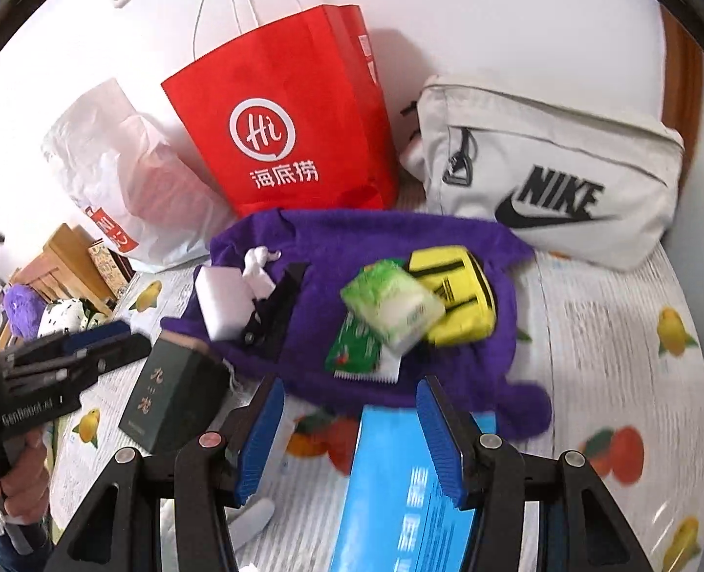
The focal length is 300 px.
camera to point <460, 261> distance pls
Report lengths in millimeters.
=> 272 millimeters
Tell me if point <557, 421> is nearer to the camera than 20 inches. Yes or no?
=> yes
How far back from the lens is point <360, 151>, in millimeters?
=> 300 millimeters
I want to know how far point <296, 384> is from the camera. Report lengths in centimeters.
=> 23.5 centimeters
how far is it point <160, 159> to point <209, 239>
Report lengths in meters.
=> 0.152 meters
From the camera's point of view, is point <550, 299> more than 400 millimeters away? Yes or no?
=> no
